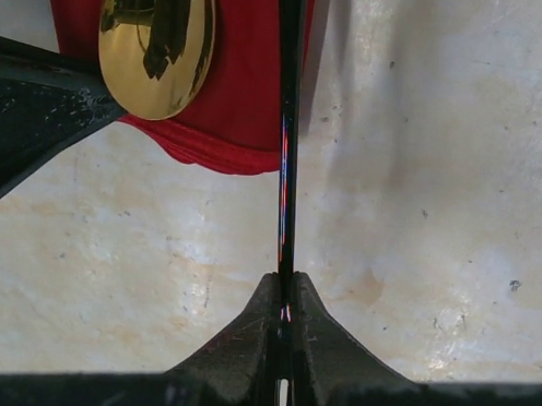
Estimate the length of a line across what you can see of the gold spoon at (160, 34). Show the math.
True size ≈ 3.3 cm
Endpoints: (99, 34), (214, 34)
Size in pixels = 214 - 99 = 115 px
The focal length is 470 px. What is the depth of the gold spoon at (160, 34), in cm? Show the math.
Depth = focal length · true size / size in pixels = 470 · 3.3 / 115 = 13.5 cm
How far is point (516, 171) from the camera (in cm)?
14.8
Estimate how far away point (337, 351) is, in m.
0.085
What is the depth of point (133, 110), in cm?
14.2
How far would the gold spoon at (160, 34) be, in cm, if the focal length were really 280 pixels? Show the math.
Depth = focal length · true size / size in pixels = 280 · 3.3 / 115 = 8.0 cm
